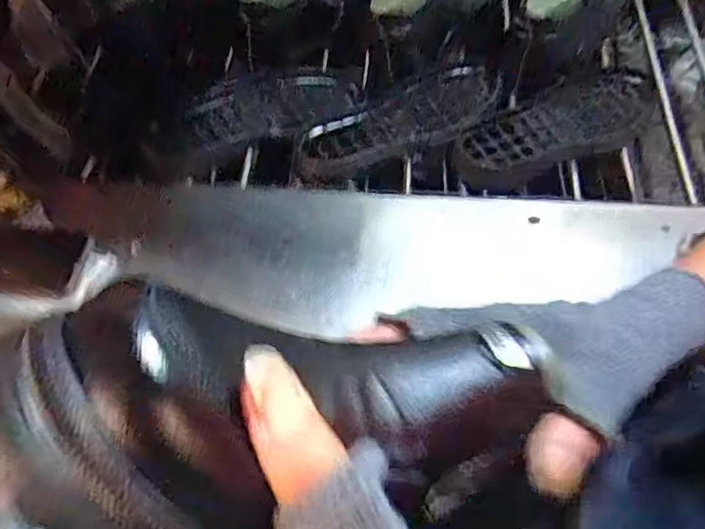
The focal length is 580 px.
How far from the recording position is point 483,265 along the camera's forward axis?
24.14 inches

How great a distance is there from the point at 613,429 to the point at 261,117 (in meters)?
0.57

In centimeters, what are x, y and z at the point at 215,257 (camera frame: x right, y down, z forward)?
(-14.1, -0.7, 59.2)

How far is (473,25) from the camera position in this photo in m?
0.84

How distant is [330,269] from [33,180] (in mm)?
337

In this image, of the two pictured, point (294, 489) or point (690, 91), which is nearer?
point (294, 489)

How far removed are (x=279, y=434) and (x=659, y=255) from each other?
55.7 cm

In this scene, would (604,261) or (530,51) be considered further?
(530,51)

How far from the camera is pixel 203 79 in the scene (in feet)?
2.32

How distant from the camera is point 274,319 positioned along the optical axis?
57.9cm

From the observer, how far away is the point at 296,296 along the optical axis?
0.58 metres

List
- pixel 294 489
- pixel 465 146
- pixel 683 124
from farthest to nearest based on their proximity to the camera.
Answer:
pixel 683 124, pixel 465 146, pixel 294 489

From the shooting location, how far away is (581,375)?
0.26 metres

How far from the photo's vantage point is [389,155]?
711 mm

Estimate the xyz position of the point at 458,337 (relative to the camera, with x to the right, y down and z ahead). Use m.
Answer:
(0.048, 0.033, 0.261)

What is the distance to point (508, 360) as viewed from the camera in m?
0.25

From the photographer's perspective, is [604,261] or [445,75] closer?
[604,261]

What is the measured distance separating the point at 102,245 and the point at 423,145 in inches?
15.11

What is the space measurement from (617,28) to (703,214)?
35.5 cm

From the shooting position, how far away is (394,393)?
0.22 metres

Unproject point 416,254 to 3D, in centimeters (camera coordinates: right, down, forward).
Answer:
(6.7, -1.0, 60.9)

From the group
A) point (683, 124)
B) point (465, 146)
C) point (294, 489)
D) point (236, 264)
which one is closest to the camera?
point (294, 489)

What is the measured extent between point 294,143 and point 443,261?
246 millimetres
